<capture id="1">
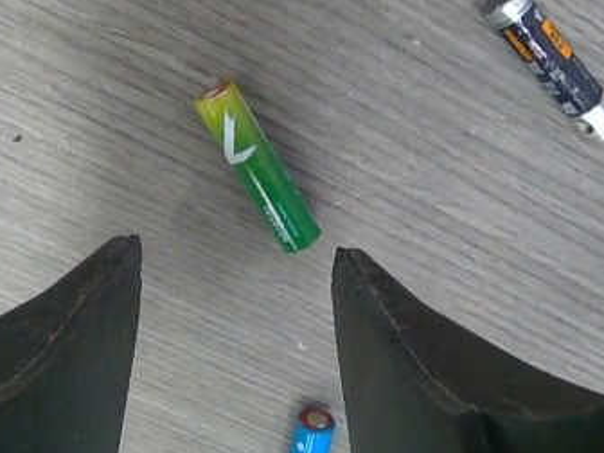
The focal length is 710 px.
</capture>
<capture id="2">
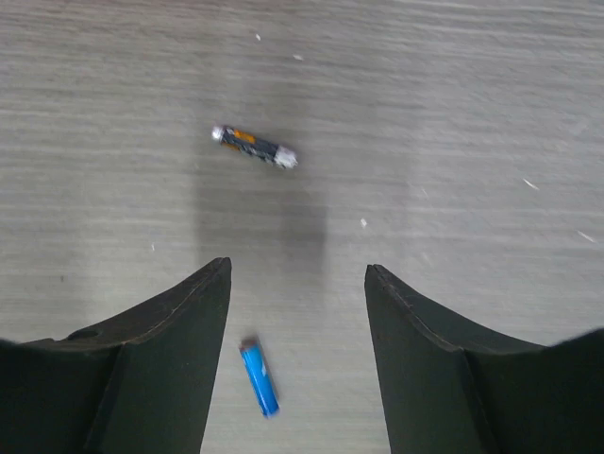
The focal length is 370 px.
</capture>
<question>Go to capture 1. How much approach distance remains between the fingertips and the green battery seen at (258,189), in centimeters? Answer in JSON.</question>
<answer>{"answer_cm": 1.7}</answer>
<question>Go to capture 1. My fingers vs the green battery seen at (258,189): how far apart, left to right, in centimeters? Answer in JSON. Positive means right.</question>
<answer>{"right_cm": 0.5}</answer>
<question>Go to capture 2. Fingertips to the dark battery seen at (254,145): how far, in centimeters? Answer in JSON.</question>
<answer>{"answer_cm": 6.9}</answer>
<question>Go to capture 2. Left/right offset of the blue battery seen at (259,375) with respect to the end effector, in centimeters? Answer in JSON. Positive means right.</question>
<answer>{"right_cm": -2.1}</answer>
